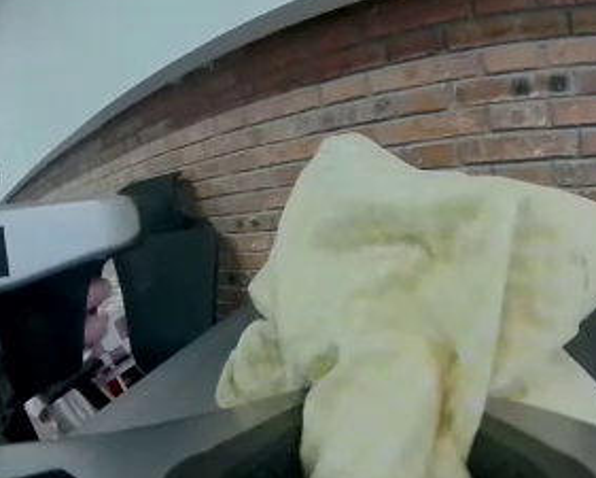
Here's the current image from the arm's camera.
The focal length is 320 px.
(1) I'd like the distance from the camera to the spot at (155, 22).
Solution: 29.7in
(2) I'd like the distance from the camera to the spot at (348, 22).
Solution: 23.9in
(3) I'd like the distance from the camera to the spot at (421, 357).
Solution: 3.3in
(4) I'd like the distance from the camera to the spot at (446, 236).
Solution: 3.7in
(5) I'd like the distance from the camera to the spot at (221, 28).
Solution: 25.3in
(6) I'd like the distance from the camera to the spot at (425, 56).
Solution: 21.4in
